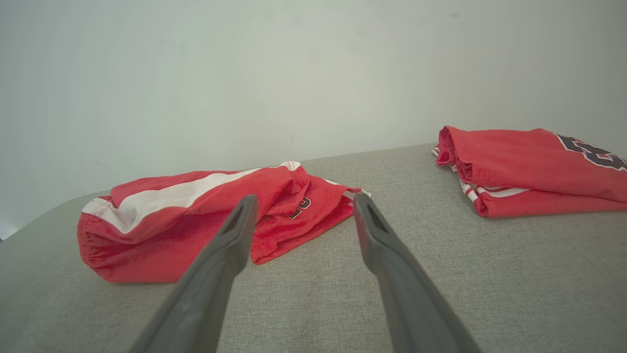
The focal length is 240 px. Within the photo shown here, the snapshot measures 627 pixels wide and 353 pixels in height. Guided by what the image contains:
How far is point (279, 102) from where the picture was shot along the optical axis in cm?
57.1

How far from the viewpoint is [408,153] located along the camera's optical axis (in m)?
0.420

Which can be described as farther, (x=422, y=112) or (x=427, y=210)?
(x=422, y=112)

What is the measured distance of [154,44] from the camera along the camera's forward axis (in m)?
0.520

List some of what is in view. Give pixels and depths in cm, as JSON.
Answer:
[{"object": "garment", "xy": [196, 216], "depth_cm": 25.2}]

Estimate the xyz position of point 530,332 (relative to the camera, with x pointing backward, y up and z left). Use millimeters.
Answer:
(-159, -95, -149)

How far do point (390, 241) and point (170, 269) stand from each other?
0.768 feet

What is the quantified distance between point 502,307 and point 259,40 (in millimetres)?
592

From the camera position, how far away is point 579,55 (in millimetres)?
478

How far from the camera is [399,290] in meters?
0.066

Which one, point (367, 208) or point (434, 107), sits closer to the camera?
point (367, 208)

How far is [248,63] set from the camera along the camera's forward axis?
532 mm

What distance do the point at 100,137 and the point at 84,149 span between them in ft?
0.252

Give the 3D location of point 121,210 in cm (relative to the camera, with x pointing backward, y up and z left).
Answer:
(-23.3, -1.5, 19.3)

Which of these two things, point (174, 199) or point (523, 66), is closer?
point (174, 199)

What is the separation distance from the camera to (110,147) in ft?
2.132

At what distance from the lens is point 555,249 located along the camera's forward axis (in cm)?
20.5

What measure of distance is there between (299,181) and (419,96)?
0.413m
